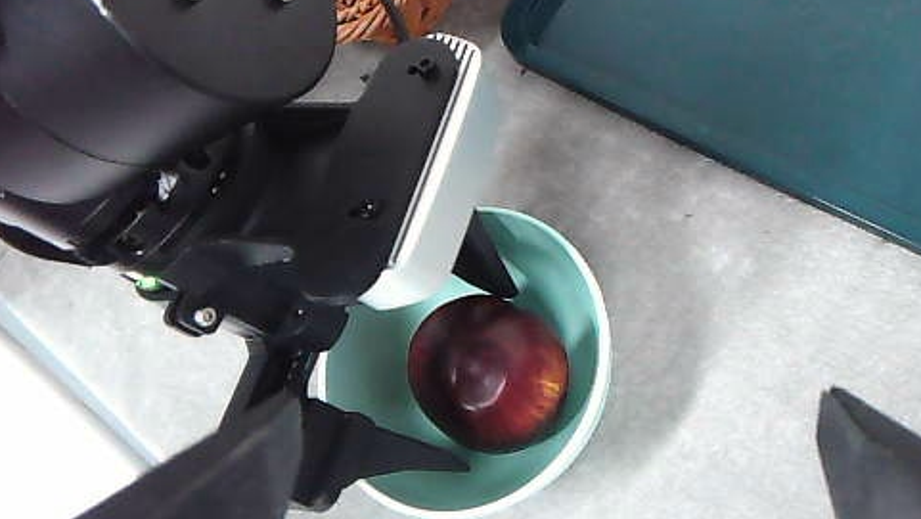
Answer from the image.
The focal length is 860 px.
fingertip-to-dark tray near 902,46 displacement (centimeters) ... 14.8 to the right; 0.3 up; 27.0 forward
the bowl near 558,290 forward separation from the jaw tips along the gripper's axis (centimeters) ... 22.1
